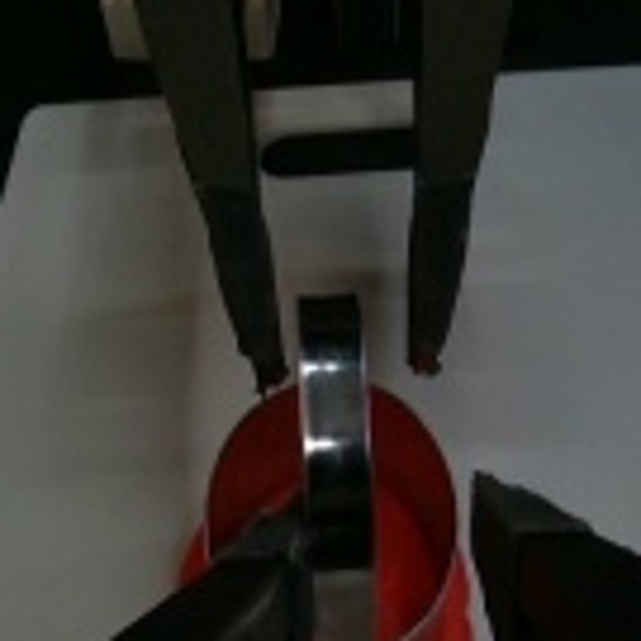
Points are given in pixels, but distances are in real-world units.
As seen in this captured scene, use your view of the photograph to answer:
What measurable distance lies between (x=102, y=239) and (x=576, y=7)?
231 millimetres

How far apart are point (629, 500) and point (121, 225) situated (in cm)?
19.8

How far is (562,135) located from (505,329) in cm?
8.8

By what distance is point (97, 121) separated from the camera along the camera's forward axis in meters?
0.328

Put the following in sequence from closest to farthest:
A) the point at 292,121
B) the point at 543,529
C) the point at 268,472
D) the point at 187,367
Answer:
the point at 543,529
the point at 268,472
the point at 187,367
the point at 292,121

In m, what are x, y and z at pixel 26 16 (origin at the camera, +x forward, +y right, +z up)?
(0.374, -0.139, 0.107)

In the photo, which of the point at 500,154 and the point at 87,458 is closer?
the point at 87,458

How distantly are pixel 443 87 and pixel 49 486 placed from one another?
0.149 metres

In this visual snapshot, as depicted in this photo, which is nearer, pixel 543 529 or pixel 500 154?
pixel 543 529

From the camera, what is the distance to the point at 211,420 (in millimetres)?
242

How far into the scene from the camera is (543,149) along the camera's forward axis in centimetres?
30.5

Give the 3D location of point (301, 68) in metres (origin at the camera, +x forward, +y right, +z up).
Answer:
(0.340, -0.008, 0.082)

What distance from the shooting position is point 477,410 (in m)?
0.238

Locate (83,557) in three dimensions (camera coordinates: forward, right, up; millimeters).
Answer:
(217, -70, -52)

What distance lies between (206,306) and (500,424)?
0.353ft

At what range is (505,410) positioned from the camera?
0.238 m

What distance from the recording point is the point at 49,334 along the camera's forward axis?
265 mm

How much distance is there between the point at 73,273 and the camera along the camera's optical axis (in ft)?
0.920

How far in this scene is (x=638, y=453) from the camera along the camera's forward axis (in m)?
0.226

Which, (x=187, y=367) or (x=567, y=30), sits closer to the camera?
(x=187, y=367)

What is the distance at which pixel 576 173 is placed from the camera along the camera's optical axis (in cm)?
29.7

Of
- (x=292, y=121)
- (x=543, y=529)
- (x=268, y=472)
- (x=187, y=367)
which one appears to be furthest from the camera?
(x=292, y=121)

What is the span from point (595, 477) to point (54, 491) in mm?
167
